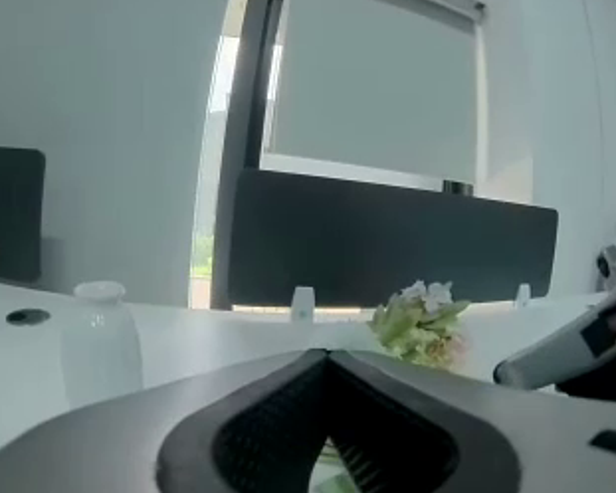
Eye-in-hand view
1. how far is the spot at (232,250) from the spot at (252,317) in real life
Best guess: 0.121 metres.
2. Camera distance of the spot at (141,99)?
About 0.583 metres.
3. Tell me the distance from the camera to the spot at (96,137).
Close to 0.572 metres.
